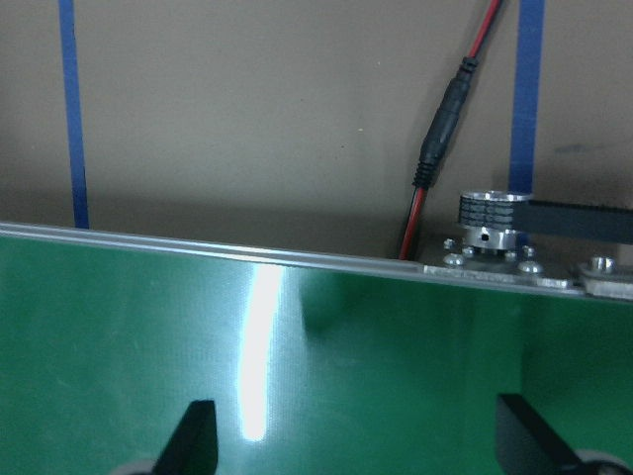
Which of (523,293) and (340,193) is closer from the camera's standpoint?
(523,293)

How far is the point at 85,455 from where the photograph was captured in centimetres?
21.9

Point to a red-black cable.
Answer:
[436,149]

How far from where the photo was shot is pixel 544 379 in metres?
0.152

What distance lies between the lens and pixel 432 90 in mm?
210

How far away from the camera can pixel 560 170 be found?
20.1cm

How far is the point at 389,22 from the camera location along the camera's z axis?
211 millimetres

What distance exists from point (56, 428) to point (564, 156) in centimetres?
26.9

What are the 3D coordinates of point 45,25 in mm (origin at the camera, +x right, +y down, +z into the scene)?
(-160, -121, 262)

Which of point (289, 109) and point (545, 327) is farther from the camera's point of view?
point (289, 109)

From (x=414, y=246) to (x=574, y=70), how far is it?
0.335ft

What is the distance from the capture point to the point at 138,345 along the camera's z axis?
19.8 centimetres

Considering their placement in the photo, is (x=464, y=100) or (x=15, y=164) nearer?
(x=464, y=100)

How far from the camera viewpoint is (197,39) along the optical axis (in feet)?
0.782

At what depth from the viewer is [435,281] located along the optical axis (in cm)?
15.5

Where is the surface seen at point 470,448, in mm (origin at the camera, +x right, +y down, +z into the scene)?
(53, 77, 164)

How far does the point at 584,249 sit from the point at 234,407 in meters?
0.164

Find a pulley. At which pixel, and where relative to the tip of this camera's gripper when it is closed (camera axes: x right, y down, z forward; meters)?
(496,213), offset (0.053, -0.068, 0.009)

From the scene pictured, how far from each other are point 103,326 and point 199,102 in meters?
0.122
